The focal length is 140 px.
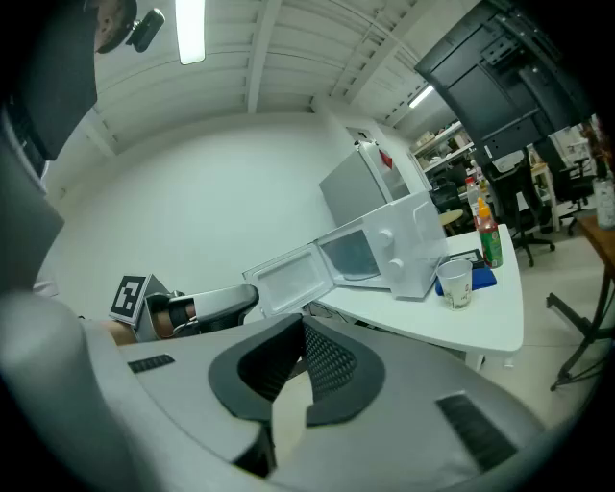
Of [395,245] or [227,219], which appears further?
[227,219]

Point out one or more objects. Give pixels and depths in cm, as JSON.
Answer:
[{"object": "microwave", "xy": [384, 253], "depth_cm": 34.3}]

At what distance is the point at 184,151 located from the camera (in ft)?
3.463

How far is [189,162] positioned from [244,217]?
2.679ft

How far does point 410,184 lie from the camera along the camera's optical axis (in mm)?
2270

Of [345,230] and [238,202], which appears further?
[238,202]

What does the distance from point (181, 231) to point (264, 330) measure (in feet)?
4.287

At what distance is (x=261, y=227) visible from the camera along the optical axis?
1168 mm

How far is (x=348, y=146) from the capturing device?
5.156ft

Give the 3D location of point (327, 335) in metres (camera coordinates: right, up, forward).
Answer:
(0.012, -0.051, 0.073)

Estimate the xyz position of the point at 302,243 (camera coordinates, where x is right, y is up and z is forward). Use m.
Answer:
(-0.029, 0.000, 1.249)

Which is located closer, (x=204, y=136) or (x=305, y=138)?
(x=204, y=136)

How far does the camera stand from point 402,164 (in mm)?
2367

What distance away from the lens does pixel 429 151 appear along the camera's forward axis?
229.6cm

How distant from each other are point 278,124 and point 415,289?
207.5 centimetres

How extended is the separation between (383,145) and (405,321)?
7.965 ft

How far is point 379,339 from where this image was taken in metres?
0.066

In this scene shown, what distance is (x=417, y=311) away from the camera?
0.264m
